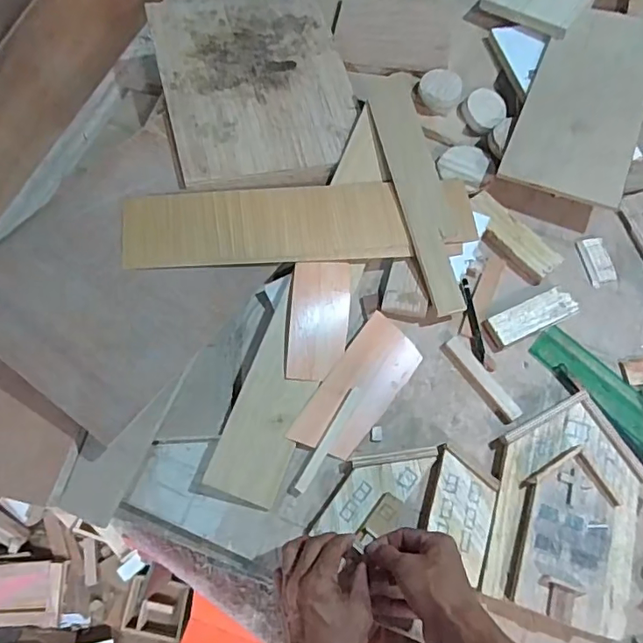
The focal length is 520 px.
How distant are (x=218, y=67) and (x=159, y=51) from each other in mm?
85

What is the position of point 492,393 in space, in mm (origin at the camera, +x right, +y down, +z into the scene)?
(207, 87, 632)

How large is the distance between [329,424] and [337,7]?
0.695 meters

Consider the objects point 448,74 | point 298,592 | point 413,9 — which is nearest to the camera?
point 298,592

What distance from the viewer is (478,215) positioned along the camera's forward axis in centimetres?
71.9

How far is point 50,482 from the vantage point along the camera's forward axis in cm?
57.5

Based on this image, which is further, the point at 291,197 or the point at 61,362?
the point at 291,197

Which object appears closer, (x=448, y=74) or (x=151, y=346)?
(x=151, y=346)

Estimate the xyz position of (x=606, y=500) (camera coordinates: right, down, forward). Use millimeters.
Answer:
(302, 190, 555)

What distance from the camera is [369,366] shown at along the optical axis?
65.3 cm

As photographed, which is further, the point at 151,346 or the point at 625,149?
the point at 625,149

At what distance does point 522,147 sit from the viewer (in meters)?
0.725

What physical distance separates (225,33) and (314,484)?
0.663m

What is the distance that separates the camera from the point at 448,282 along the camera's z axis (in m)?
0.669

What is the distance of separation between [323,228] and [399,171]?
14.0 centimetres

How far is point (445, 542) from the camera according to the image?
499mm

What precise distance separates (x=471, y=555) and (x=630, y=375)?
29.5 centimetres

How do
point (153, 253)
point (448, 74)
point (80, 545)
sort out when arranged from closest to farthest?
point (153, 253)
point (448, 74)
point (80, 545)

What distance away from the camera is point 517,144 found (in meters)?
0.730

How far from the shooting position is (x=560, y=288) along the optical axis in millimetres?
687

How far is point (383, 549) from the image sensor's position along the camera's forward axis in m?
0.515

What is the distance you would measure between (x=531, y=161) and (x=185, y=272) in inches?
19.07

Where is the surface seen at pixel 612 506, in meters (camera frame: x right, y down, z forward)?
(0.307, 0.195, 0.552)
